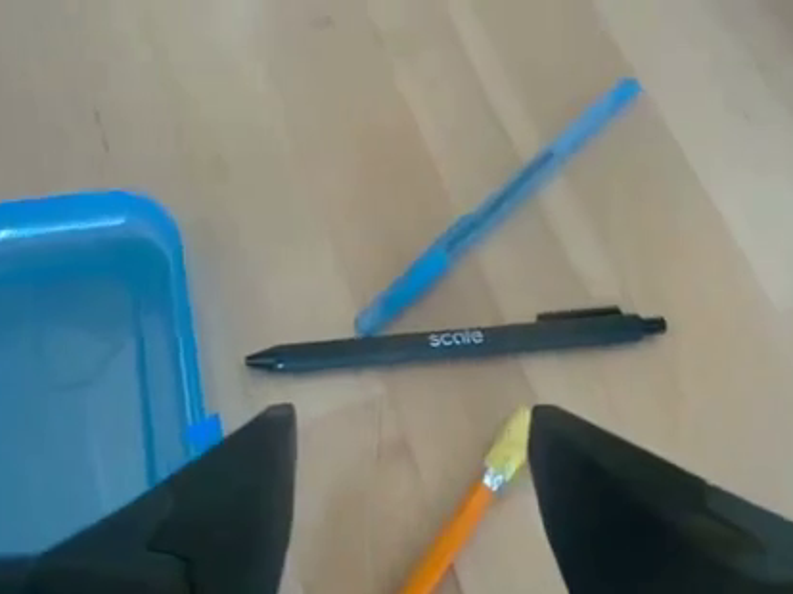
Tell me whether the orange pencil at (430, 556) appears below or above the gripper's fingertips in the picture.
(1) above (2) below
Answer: (2)
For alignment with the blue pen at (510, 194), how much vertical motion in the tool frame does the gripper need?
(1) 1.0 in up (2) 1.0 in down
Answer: (1)
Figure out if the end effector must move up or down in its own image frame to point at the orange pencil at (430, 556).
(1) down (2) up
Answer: (1)
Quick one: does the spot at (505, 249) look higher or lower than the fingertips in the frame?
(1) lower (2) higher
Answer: (2)
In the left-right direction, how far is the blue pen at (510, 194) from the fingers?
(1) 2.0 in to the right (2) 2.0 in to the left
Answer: (1)
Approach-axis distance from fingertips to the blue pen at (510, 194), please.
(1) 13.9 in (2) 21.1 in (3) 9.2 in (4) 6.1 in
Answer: (4)
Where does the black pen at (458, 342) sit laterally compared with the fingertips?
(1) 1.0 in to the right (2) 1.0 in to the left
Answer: (1)
